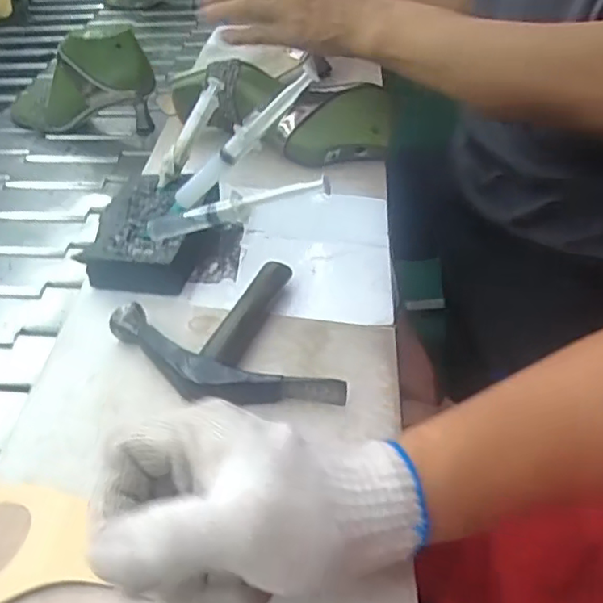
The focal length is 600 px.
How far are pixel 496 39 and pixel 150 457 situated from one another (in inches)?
18.33

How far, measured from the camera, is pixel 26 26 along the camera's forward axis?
1.180 m

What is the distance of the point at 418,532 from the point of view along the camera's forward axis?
0.279 m

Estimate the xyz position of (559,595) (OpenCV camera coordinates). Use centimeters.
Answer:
(17.2, 19.8, 41.8)

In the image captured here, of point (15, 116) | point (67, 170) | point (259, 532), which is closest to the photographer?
point (259, 532)

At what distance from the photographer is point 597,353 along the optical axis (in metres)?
0.330

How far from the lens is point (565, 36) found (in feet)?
1.726

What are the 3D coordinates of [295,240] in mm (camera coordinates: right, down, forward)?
(-6, -52, 520)

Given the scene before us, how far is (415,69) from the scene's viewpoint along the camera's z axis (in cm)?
56.1

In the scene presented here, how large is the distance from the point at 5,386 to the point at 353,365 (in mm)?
284

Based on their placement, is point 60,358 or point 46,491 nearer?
point 46,491

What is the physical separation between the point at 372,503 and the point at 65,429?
21.3 centimetres

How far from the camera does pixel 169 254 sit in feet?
1.511

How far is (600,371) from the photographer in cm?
31.9

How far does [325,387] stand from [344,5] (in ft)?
1.239

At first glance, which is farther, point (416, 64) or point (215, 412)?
point (416, 64)

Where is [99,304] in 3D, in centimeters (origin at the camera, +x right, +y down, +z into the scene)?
(-16.3, 0.3, 47.6)

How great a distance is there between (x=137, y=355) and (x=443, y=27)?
0.395 m

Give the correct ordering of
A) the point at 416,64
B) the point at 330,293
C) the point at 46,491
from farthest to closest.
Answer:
the point at 416,64, the point at 330,293, the point at 46,491

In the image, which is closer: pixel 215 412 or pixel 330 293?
pixel 215 412

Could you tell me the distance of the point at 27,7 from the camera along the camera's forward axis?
46.91 inches

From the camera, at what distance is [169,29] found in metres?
1.116

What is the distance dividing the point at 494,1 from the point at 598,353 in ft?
1.885
